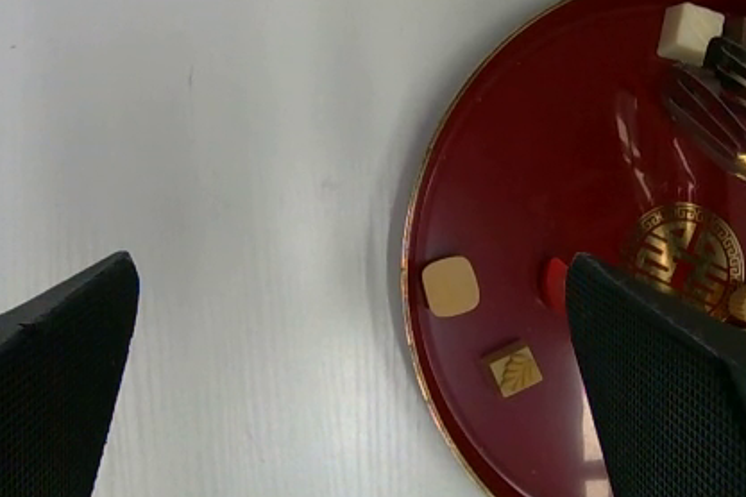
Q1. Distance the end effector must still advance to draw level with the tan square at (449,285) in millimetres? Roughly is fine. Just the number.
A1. 99

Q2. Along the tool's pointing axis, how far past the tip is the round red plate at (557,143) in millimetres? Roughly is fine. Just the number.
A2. 165

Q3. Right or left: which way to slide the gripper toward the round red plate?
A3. right

